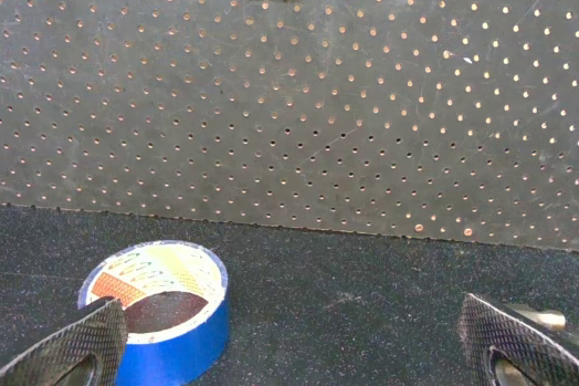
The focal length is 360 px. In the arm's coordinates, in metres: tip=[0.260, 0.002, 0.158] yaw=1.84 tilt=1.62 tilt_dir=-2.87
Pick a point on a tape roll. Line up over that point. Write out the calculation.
Tape roll: at (166, 277)
Where the gripper would land: below the picture
Offset right in the picture ≈ -0.102 m
Offset up in the picture ≈ 0.135 m
Picture right, in the arm's axes = (cos(yaw), sin(yaw)) = (cos(1.84), sin(1.84)) = (-0.266, 0.964)
Picture up, in the arm's axes = (-sin(yaw), cos(yaw)) = (-0.964, -0.266)
Move = offset right × picture right + offset up × picture up = -0.102 × (-0.266, 0.964) + 0.135 × (-0.964, -0.266) = (-0.103, -0.134) m
Target = tip + move = (0.260, 0.002) + (-0.103, -0.134) = (0.157, -0.132) m
Distance to move = √((-0.103)² + (-0.134)²) = 0.169 m
Already lined up (within 0.02 m)? 0.169 ≥ 0.02, so no
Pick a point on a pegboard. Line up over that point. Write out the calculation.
Pegboard: at (419, 113)
Where the gripper would land: below the picture
Offset right in the picture ≈ 0.097 m
Offset up in the picture ≈ 0.248 m
Picture right, in the arm's axes = (cos(yaw), sin(yaw)) = (cos(1.84), sin(1.84)) = (-0.266, 0.964)
Picture up, in the arm's axes = (-sin(yaw), cos(yaw)) = (-0.964, -0.266)
Move = offset right × picture right + offset up × picture up = 0.097 × (-0.266, 0.964) + 0.248 × (-0.964, -0.266) = (-0.265, 0.028) m
Target = tip + move = (0.260, 0.002) + (-0.265, 0.028) = (-0.005, 0.030) m
Distance to move = √((-0.265)² + 0.028²) = 0.266 m
Already lined up (within 0.02 m)? 0.266 ≥ 0.02, so no
